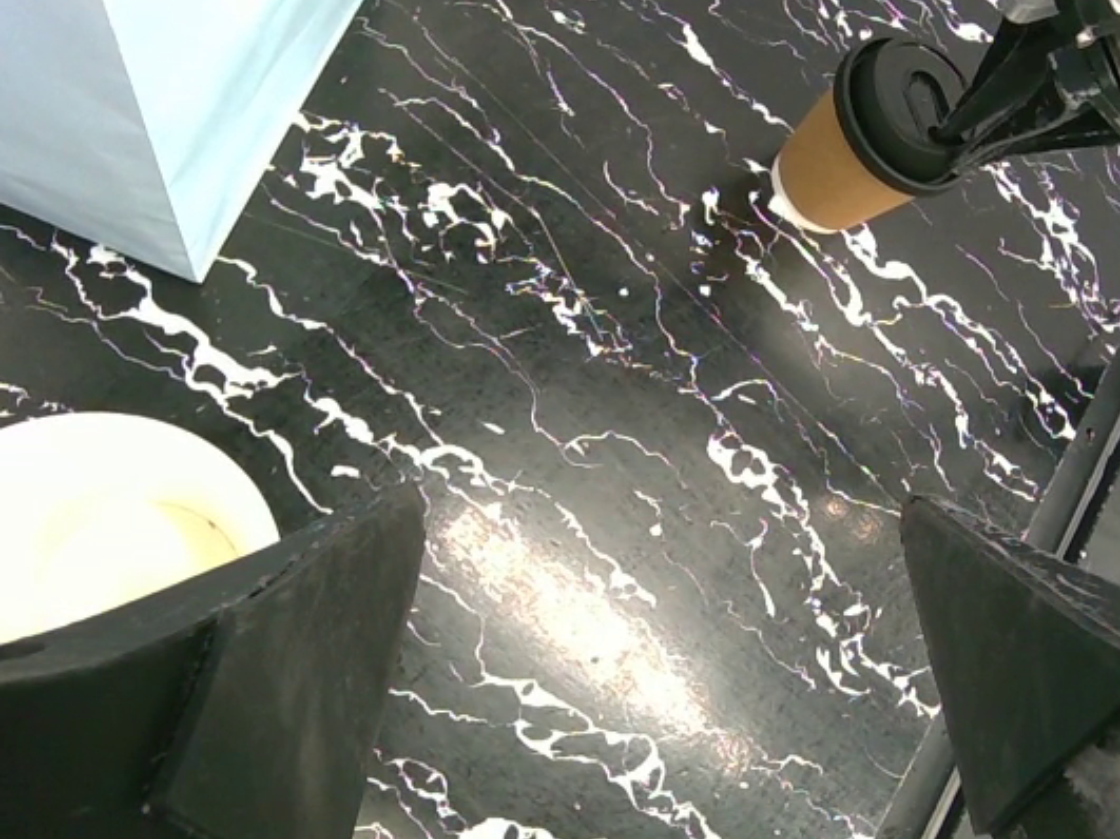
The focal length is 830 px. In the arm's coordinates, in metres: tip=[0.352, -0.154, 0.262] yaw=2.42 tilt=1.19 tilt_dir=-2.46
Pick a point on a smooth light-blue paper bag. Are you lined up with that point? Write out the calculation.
Smooth light-blue paper bag: pixel (176, 20)
Spot straight below the gripper: (447, 592)
Offset right in the picture ≈ -0.111 m
Offset up in the picture ≈ 0.137 m
Picture right, in the arm's axes = (cos(yaw), sin(yaw)) = (cos(2.42), sin(2.42)) = (-0.751, 0.661)
Picture up, in the arm's axes = (-sin(yaw), cos(yaw)) = (-0.661, -0.751)
Move = offset right × picture right + offset up × picture up = -0.111 × (-0.751, 0.661) + 0.137 × (-0.661, -0.751) = (-0.007, -0.176) m
Target = tip + move = (0.352, -0.154) + (-0.007, -0.176) = (0.345, -0.330) m
Length of the move = √((-0.007)² + (-0.176)²) = 0.176 m
Lined up (within 0.02 m)? 0.176 ≥ 0.02, so no
